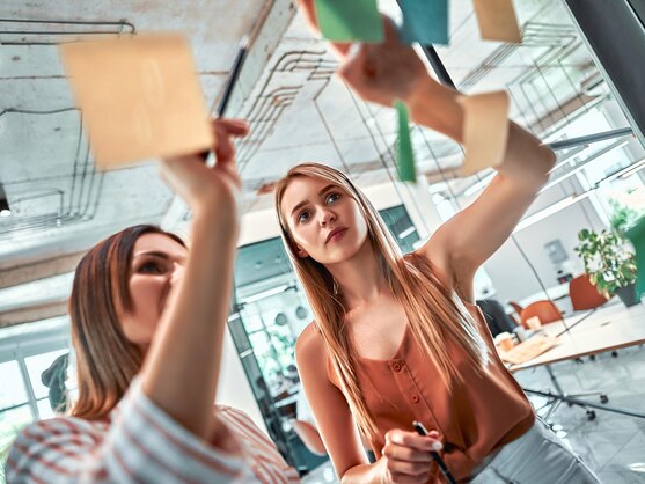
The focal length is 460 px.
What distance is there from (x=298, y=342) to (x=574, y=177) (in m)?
11.5

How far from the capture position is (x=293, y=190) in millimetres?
804

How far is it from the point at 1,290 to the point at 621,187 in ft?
26.4

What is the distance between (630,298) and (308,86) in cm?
299

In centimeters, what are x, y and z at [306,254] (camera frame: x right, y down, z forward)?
(-3, 2, 81)

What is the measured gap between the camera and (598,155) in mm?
3273

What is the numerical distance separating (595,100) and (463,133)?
8219 millimetres

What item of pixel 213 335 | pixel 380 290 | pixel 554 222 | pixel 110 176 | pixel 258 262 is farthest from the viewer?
pixel 554 222

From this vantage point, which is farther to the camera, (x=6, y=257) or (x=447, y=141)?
(x=447, y=141)

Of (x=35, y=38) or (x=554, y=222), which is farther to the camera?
(x=554, y=222)

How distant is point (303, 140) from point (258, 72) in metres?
1.78

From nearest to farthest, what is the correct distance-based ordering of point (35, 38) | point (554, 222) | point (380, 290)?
point (380, 290)
point (35, 38)
point (554, 222)

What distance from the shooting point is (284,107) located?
4.14 m

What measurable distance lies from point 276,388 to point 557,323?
4031 mm

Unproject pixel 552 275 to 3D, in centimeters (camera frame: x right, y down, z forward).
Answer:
(568, 81, 1120)

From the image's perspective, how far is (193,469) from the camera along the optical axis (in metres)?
0.33

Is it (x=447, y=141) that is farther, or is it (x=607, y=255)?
(x=447, y=141)

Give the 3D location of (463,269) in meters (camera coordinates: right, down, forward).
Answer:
(0.25, 0.05, 0.80)

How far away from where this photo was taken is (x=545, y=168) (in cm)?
64

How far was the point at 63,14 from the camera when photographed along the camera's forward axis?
247 cm

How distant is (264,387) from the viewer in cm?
659

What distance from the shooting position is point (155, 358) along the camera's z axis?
322mm

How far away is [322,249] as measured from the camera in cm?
76
